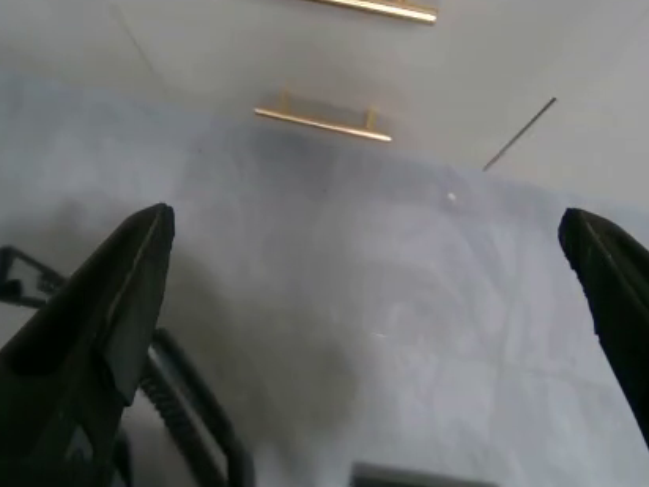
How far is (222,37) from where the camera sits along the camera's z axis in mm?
509

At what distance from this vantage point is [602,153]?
58.2 centimetres

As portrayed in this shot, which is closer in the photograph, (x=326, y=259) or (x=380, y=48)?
(x=380, y=48)

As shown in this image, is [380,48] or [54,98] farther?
[54,98]

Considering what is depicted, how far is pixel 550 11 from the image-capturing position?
14.54 inches

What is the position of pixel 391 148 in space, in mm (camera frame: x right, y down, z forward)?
(92, -131, 710)

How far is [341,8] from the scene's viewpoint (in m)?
0.41

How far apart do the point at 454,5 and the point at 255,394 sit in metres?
0.55

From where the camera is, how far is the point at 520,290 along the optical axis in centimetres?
74.3

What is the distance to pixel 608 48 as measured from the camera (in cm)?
39.3

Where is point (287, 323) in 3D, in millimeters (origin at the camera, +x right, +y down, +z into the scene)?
(-52, 114, 739)

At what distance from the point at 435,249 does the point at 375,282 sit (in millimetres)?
100

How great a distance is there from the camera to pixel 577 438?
70.8cm

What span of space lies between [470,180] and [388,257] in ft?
0.56

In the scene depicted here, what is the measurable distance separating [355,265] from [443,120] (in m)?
0.25

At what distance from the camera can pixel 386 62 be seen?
0.49 metres

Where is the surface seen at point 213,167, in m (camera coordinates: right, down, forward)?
(-0.164, -0.112, 0.764)

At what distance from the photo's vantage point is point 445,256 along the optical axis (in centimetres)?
75.0

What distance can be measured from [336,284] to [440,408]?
0.737 ft

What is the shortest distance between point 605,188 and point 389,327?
1.138 feet
